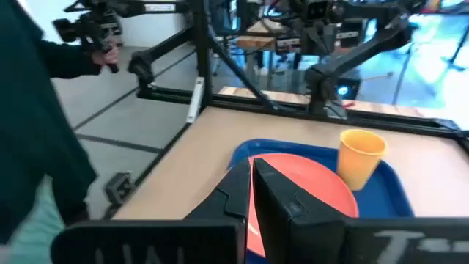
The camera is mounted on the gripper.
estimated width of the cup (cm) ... 8
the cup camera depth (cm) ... 49
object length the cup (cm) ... 11
